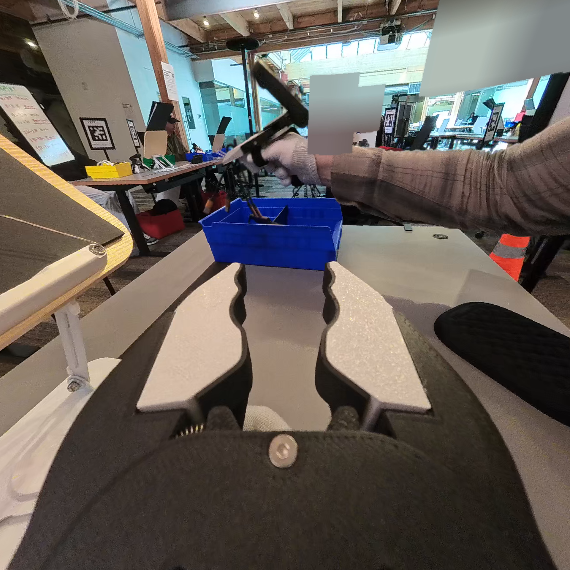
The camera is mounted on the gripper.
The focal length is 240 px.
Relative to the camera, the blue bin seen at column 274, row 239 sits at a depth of 0.49 m.
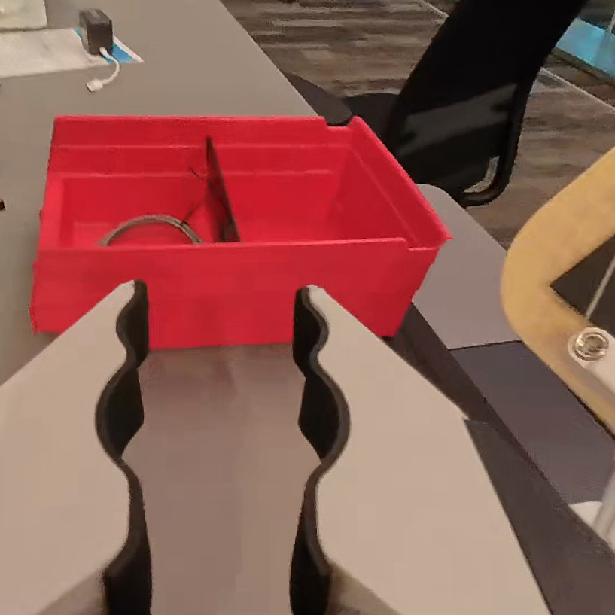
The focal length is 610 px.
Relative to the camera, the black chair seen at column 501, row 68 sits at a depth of 1.35 m.
